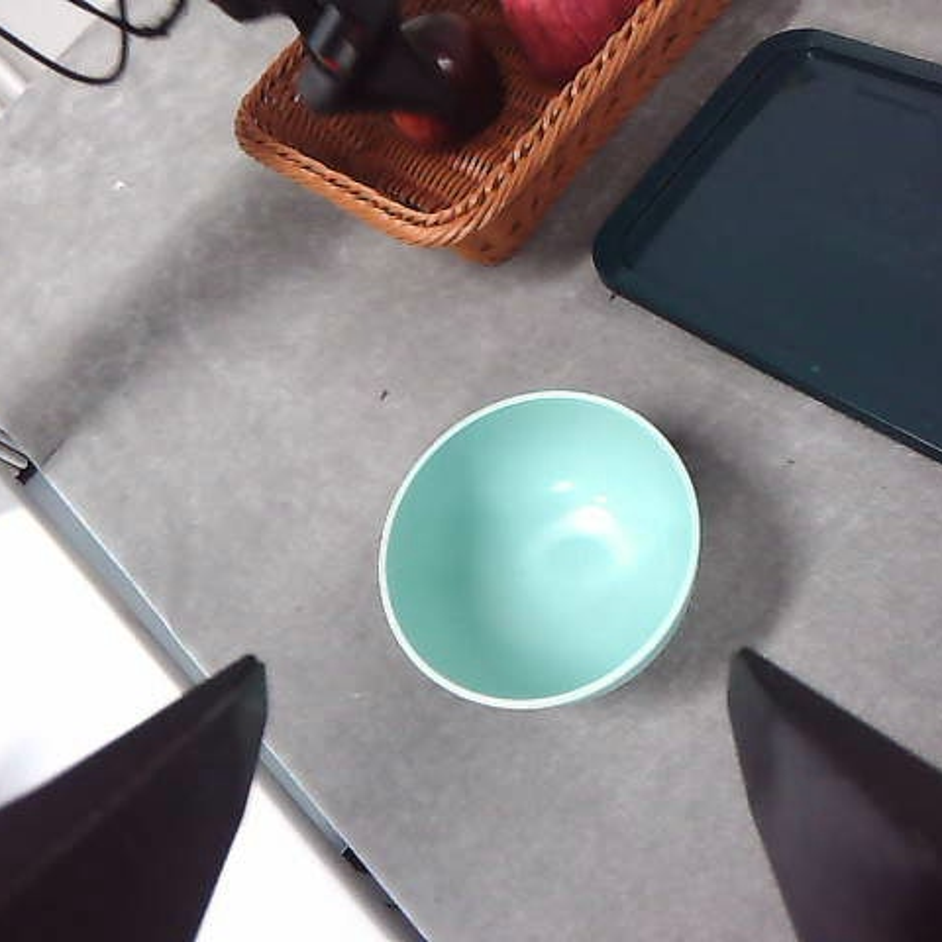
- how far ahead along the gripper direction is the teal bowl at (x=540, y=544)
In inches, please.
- ~9.1 inches.
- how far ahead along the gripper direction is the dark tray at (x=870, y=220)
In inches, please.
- ~11.4 inches.
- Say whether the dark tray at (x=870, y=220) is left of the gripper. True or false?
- False.
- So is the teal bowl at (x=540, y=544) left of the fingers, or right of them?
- Right.
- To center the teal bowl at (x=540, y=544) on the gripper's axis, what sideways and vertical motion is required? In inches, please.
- Right 0.7 inches, then down 3.6 inches.
